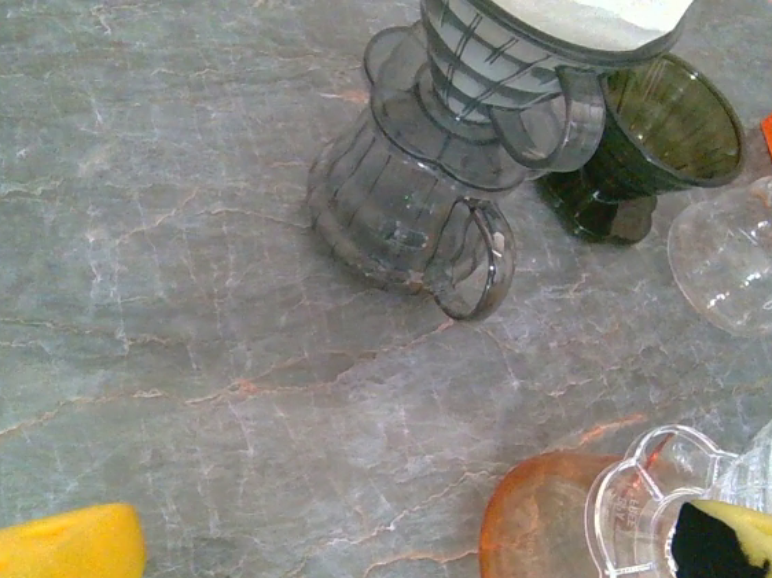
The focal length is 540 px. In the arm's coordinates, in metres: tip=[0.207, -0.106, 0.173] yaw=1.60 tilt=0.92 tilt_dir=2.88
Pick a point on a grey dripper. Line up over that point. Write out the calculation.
Grey dripper: at (502, 69)
Where the gripper would land: (277, 555)
Gap right in the image ≈ 0.041 m
Gap up in the image ≈ 0.145 m
Image right, in the arm's axes = (cos(yaw), sin(yaw)) = (cos(1.60), sin(1.60)) = (-0.029, 1.000)
Image up, in the arm's axes = (-sin(yaw), cos(yaw)) = (-1.000, -0.029)
Move = gap right · image right + gap up · image up = 0.041 · (-0.029, 1.000) + 0.145 · (-1.000, -0.029) = (-0.146, 0.037) m
Goal = tip + move = (0.207, -0.106) + (-0.146, 0.037) = (0.061, -0.069) m
Distance to move = √((-0.146)² + 0.037²) = 0.151 m
Already lined up (within 0.02 m)? 0.151 ≥ 0.02, so no
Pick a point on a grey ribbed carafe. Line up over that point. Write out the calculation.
Grey ribbed carafe: at (392, 206)
Where the gripper would land: (277, 555)
Gap right in the image ≈ 0.032 m
Gap up in the image ≈ 0.150 m
Image right, in the arm's axes = (cos(yaw), sin(yaw)) = (cos(1.60), sin(1.60)) = (-0.029, 1.000)
Image up, in the arm's axes = (-sin(yaw), cos(yaw)) = (-1.000, -0.029)
Move = gap right · image right + gap up · image up = 0.032 · (-0.029, 1.000) + 0.150 · (-1.000, -0.029) = (-0.151, 0.028) m
Goal = tip + move = (0.207, -0.106) + (-0.151, 0.028) = (0.056, -0.078) m
Distance to move = √((-0.151)² + 0.028²) = 0.154 m
Already lined up (within 0.02 m)? 0.154 ≥ 0.02, so no
